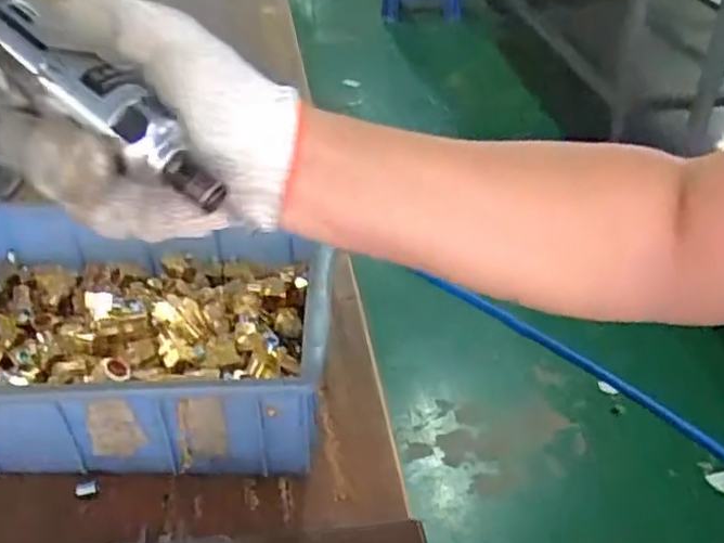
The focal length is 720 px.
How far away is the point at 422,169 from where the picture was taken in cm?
38.9

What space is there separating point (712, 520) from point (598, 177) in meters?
1.150

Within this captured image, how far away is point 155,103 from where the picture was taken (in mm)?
330

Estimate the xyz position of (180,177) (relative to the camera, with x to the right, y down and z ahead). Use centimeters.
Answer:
(-8.4, -4.4, 32.9)

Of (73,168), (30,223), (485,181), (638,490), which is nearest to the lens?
(73,168)

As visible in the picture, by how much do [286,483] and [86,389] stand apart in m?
0.131

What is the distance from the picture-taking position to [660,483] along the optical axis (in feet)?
4.456

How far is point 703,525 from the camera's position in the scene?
4.291 ft

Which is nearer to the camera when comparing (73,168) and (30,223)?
(73,168)

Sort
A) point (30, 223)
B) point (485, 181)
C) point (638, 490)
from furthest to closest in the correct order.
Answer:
point (638, 490), point (30, 223), point (485, 181)

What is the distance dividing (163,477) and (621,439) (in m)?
1.177

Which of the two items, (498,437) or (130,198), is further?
(498,437)

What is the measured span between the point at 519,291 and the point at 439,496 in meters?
1.034

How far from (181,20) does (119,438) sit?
233 mm

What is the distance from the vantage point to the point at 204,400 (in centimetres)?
38.2

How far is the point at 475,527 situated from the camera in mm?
1317

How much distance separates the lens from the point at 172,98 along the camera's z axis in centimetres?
33.5

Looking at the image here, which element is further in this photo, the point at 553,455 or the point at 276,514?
the point at 553,455

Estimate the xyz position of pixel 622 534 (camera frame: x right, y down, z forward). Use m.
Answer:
(0.477, 0.484, 1.321)

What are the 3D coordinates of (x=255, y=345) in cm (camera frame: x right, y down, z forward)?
(-6.6, 4.5, 43.4)

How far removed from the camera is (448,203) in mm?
392

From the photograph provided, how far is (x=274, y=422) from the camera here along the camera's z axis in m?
0.401

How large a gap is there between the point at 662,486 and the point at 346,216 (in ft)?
3.983
